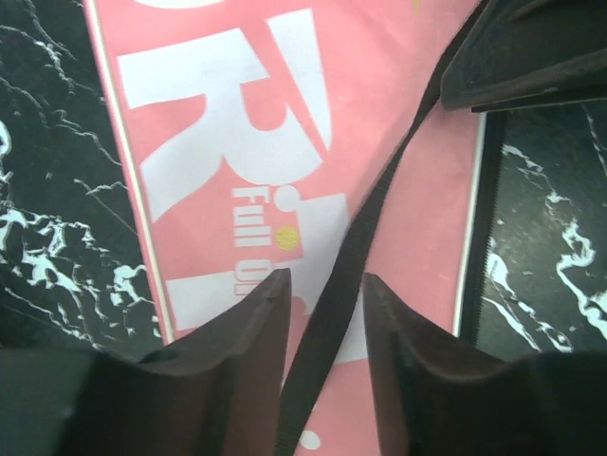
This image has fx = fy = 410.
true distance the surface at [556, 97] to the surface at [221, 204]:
15.0 centimeters
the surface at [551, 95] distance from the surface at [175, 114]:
16.7 centimeters
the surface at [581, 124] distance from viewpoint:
18.9 centimeters
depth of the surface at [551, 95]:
13.3 centimeters
